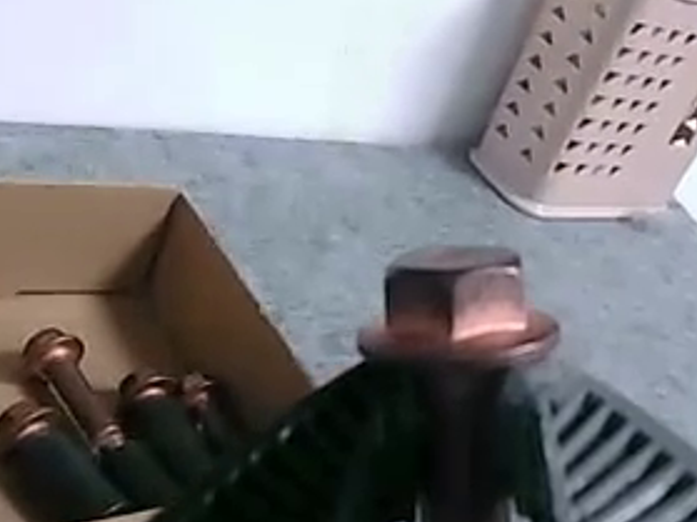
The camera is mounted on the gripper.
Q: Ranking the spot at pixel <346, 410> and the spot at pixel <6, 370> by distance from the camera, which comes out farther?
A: spot at pixel <6, 370>
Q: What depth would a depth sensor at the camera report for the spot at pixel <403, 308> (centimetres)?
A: 12.5
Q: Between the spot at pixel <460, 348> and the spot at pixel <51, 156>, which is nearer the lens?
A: spot at pixel <460, 348>
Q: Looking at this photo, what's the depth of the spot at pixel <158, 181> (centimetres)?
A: 55.2
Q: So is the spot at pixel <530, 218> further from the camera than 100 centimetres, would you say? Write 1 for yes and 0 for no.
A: 0
